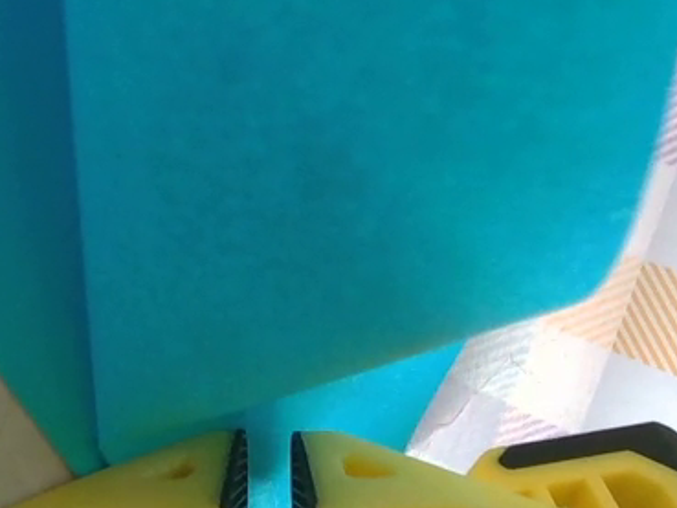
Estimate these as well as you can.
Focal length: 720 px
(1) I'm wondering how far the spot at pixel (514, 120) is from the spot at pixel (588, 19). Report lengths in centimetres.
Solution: About 1.0 cm.
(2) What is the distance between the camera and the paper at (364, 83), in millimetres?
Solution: Somewhere near 60 mm.
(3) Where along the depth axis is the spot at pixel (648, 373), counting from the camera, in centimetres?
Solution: It's roughly 67.2 cm from the lens.
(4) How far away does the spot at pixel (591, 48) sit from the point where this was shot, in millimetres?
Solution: I'd say 64 mm.
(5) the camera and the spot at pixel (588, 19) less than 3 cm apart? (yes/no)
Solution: No
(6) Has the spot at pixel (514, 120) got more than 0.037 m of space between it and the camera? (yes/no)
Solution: Yes
